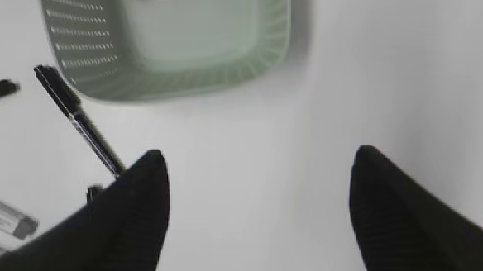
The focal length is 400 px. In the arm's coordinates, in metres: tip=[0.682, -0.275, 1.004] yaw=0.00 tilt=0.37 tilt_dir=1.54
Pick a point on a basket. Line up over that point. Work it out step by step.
Basket: pixel (208, 35)
Spot straight below the gripper: (253, 109)
Offset right in the picture ≈ -0.037 m
Offset up in the picture ≈ 0.062 m
Picture right, in the arm's axes = (cos(yaw), sin(yaw)) = (cos(0.00), sin(0.00)) = (1.000, 0.000)
Picture up, in the arm's axes = (-sin(yaw), cos(yaw)) = (0.000, 1.000)
Move = offset right * picture right + offset up * picture up = -0.037 * (1.000, 0.000) + 0.062 * (0.000, 1.000) = (-0.037, 0.062) m
New position = tip + move = (0.682, -0.275) + (-0.037, 0.062) = (0.645, -0.213) m
Length of the move = sqrt((-0.037)^2 + 0.062^2) = 0.072 m
Lined up before moving (within 0.02 m)? 0.072 >= 0.02, so no
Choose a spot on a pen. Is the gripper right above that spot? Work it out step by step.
Pen: pixel (69, 102)
Spot straight below the gripper: (253, 109)
Offset right in the picture ≈ -0.149 m
Offset up in the picture ≈ 0.008 m
Picture right, in the arm's axes = (cos(yaw), sin(yaw)) = (cos(0.00), sin(0.00)) = (1.000, 0.000)
Picture up, in the arm's axes = (-sin(yaw), cos(yaw)) = (0.000, 1.000)
Move = offset right * picture right + offset up * picture up = -0.149 * (1.000, 0.000) + 0.008 * (0.000, 1.000) = (-0.149, 0.008) m
New position = tip + move = (0.682, -0.275) + (-0.149, 0.008) = (0.533, -0.267) m
Length of the move = sqrt((-0.149)^2 + 0.008^2) = 0.149 m
Lined up (within 0.02 m)? 0.149 >= 0.02, so no
